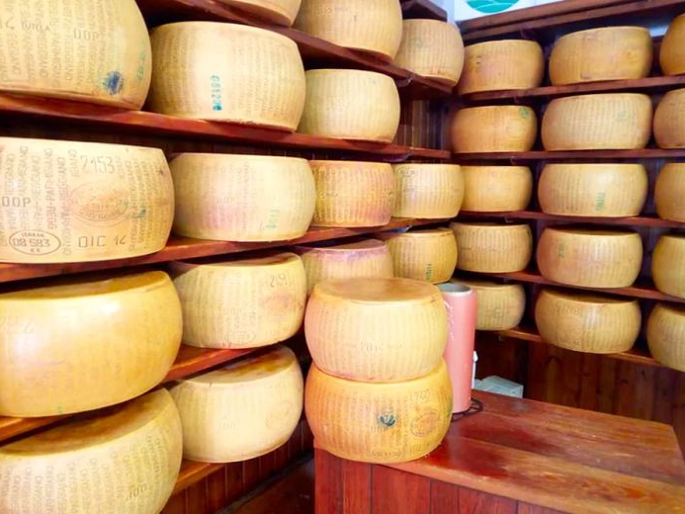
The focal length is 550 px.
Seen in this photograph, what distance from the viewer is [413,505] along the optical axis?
5.01 feet

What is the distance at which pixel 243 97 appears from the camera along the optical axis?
1.37m

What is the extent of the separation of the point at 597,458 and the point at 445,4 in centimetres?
208

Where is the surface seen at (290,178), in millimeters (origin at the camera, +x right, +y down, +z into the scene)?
(-141, -211, 1471)

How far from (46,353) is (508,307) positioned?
82.0 inches

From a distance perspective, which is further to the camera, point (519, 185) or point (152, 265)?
point (519, 185)

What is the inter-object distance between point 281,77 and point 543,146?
177cm

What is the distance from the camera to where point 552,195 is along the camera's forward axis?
7.95 ft

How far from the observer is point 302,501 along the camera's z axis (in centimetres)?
212

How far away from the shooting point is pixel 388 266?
76.3 inches

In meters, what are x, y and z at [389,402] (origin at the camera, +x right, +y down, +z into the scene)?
(0.12, 0.38, 1.44)

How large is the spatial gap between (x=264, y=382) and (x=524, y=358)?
1.88 metres

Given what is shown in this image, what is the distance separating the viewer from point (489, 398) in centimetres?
194

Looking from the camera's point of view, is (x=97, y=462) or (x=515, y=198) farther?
(x=515, y=198)

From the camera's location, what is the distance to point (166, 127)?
1.28 metres

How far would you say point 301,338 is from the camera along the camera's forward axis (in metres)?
2.12

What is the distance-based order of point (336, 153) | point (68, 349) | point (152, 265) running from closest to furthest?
1. point (68, 349)
2. point (152, 265)
3. point (336, 153)

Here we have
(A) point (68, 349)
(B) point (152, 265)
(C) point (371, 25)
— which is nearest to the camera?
(A) point (68, 349)

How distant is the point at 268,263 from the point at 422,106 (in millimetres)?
1676

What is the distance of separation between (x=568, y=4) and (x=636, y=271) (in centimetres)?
119

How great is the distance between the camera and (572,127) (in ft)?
7.65

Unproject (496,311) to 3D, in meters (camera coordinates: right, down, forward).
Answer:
(0.73, 0.26, 2.61)

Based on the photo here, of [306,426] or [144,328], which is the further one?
[306,426]
